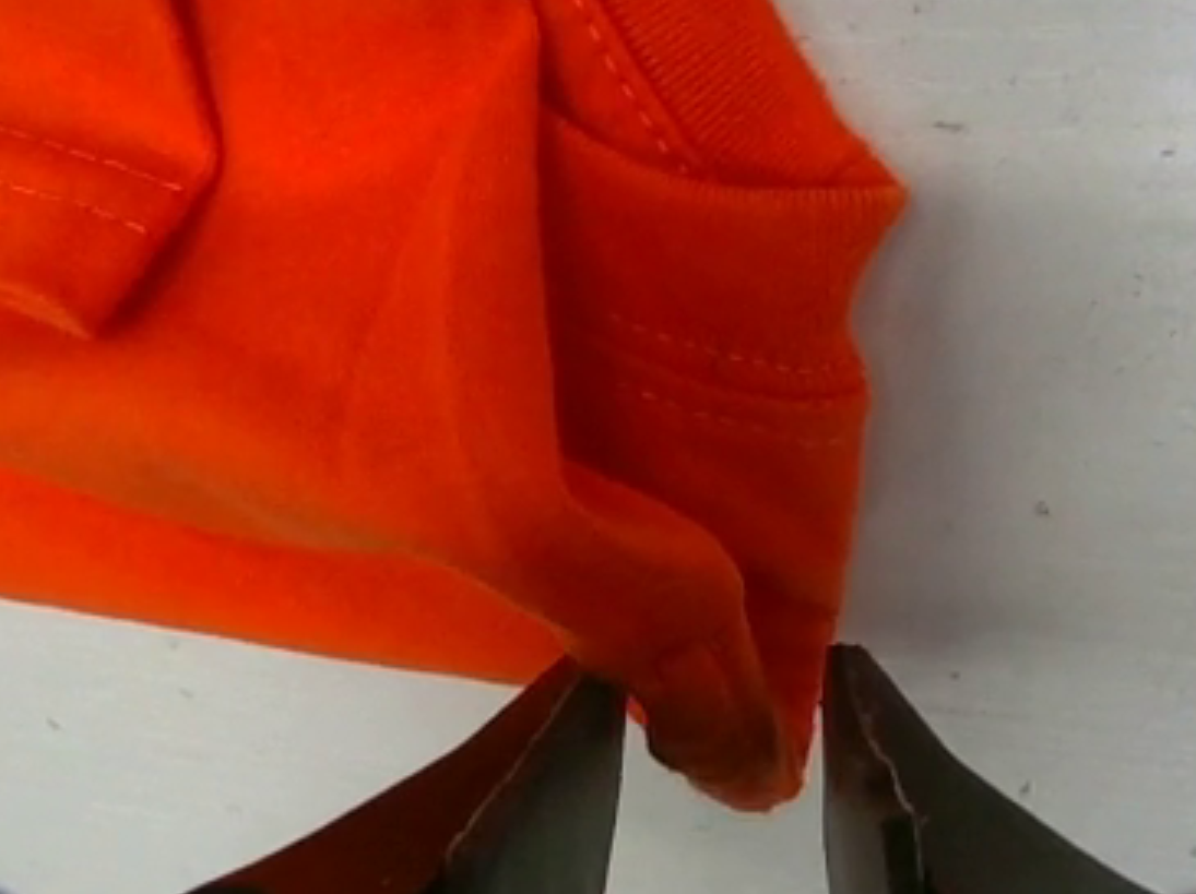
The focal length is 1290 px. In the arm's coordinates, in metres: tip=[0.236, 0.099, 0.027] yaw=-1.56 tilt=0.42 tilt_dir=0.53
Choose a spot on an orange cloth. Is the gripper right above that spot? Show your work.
Orange cloth: at (303, 211)
Going straight down, the gripper lands at: (719, 676)
Offset right in the image: about -0.046 m
Offset up in the image: about 0.052 m
Image right, in the arm's axes = (cos(yaw), sin(yaw)) = (cos(-1.56), sin(-1.56)) = (0.011, -1.000)
Image up, in the arm's axes = (-sin(yaw), cos(yaw)) = (1.000, 0.011)
Move = offset right * image right + offset up * image up = -0.046 * (0.011, -1.000) + 0.052 * (1.000, 0.011) = (0.051, 0.047) m
Target = tip + move = (0.236, 0.099) + (0.051, 0.047) = (0.287, 0.146) m
Distance to move = sqrt(0.051^2 + 0.047^2) = 0.069 m
Lined up (within 0.02 m)? 0.069 >= 0.02, so no
